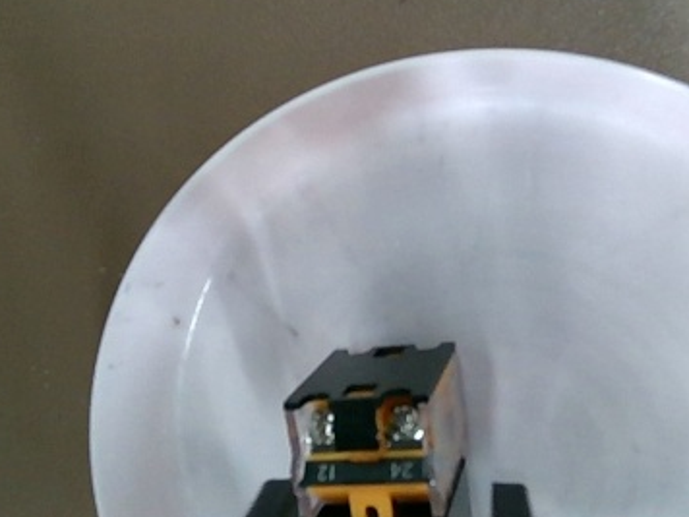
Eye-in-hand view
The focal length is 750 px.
The camera is separated from the point at column 577, row 446 by 16 centimeters.
The nearer to the camera, of the point at column 209, row 202 and the point at column 167, row 479, is the point at column 209, row 202.
The actual distance between the point at column 209, row 202 and the point at column 577, row 446 is close to 10 centimeters.
The z-distance from the camera to the point at column 111, row 49 is 18 centimeters.
The real-world distance between the point at column 167, row 479 and the point at column 184, row 163 is approximately 8 centimeters.
The point at column 184, row 163 lies at roughly 18 centimeters from the camera.
The distance from the point at column 111, row 49 to the point at column 420, row 30 is 7 centimeters.
The point at column 420, row 30 sits 16 centimeters from the camera.
